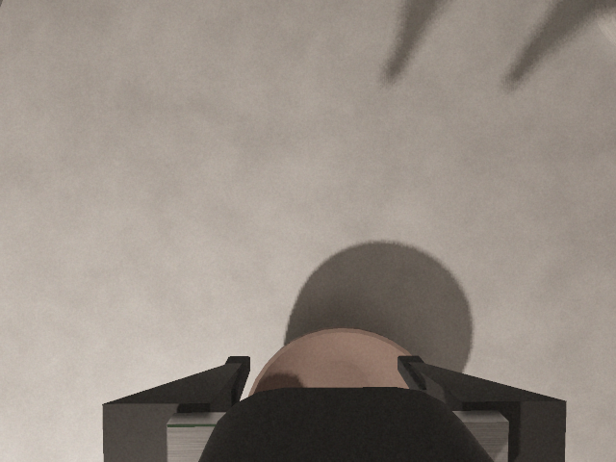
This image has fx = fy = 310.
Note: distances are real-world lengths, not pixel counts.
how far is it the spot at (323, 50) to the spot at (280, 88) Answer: 49 mm
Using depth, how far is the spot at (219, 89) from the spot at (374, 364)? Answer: 271 mm
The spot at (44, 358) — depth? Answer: 274 mm
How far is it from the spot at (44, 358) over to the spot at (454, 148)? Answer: 404 mm
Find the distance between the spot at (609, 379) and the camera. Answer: 268 mm
